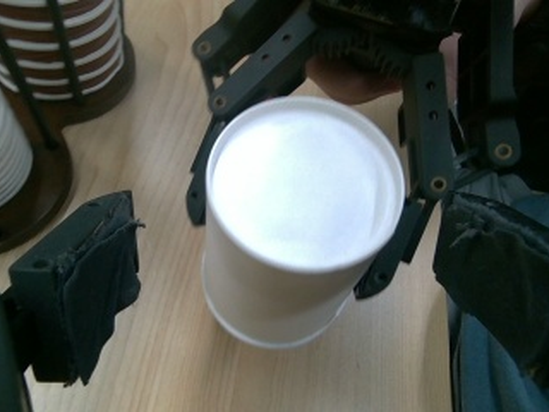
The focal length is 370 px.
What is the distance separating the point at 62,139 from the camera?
0.767 feet

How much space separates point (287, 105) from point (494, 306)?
0.068 m

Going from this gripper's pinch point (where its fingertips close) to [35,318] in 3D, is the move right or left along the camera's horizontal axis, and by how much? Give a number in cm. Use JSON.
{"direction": "left", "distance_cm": 4.4}

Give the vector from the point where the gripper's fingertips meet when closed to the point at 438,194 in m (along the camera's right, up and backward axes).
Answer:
(0.053, 0.006, -0.017)

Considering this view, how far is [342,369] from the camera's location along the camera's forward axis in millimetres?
229

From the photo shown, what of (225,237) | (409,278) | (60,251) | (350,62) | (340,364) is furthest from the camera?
(409,278)

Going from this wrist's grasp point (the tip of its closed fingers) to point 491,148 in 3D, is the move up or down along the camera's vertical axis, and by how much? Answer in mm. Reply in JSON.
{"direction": "up", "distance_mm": 21}

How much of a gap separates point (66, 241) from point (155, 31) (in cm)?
29.2

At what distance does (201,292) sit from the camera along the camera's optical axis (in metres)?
0.226

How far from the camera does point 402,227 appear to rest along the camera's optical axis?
13.1cm

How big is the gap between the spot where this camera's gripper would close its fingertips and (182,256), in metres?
0.139

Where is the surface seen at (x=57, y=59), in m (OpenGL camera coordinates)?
(-0.130, 0.088, -0.213)

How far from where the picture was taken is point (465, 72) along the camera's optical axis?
132mm

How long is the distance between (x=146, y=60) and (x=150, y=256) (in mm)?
163

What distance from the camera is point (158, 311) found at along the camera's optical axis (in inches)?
8.48

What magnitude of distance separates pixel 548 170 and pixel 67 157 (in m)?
0.402

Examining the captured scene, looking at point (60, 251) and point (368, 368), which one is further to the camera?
point (368, 368)

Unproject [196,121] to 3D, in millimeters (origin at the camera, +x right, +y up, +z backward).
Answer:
(-60, 64, -280)

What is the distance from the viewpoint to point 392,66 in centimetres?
13.6

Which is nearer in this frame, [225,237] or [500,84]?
[225,237]

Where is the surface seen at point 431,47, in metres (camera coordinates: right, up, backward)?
(0.055, 0.056, -0.134)

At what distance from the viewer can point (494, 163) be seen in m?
0.127

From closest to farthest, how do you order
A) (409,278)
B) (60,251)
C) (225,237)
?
(60,251) → (225,237) → (409,278)

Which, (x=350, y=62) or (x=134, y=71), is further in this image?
(x=134, y=71)

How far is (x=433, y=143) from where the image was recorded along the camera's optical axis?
12.9 centimetres

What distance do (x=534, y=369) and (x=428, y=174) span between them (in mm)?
73

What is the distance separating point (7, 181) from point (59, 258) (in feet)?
0.587
